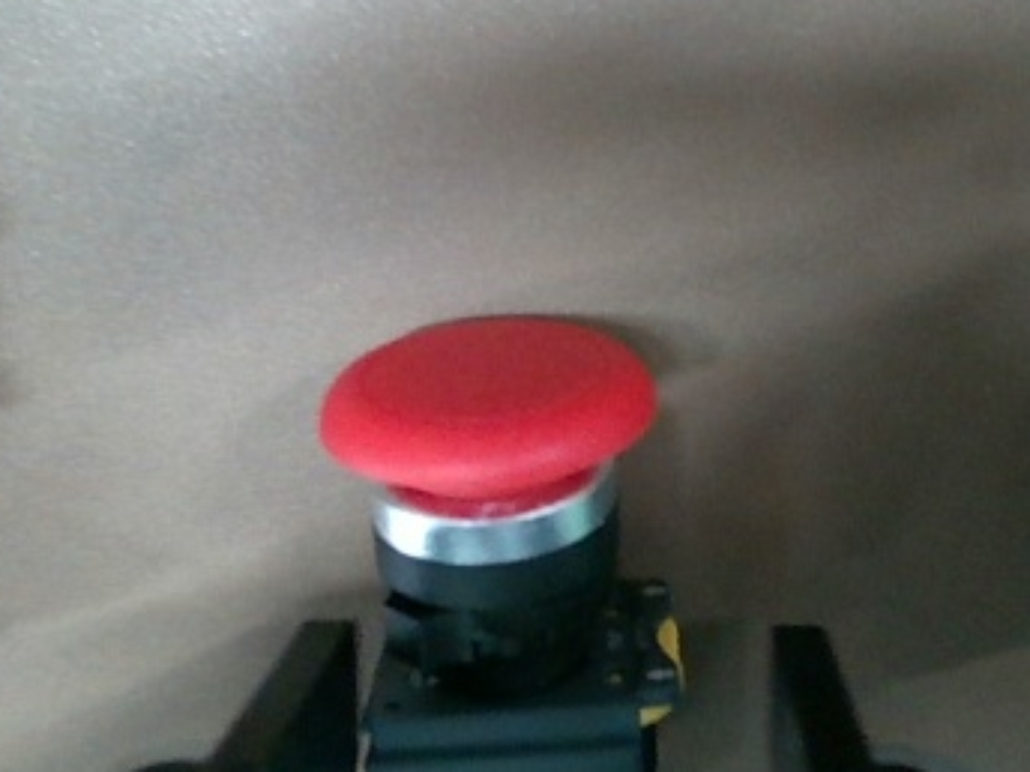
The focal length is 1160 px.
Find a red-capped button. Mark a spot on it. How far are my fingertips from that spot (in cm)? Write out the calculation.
Where the fingertips would meet: pixel (562, 681), depth ≈ 16.4 cm
Red-capped button: pixel (495, 408), depth ≈ 12.8 cm
Forward = object depth - fingertip depth = 12.8 - 16.4 = -3.6 cm
Right of the fingertips ≈ -0.5 cm
Down from the fingertips ≈ -4.4 cm
Total distance = sqrt(forward^2 + right^2 + down^2) = sqrt((-3.6)^2 + (-0.5)^2 + (-4.4)^2) = 5.7 cm
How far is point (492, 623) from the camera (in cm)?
12.9
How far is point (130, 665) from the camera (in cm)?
15.9
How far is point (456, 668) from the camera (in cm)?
13.2
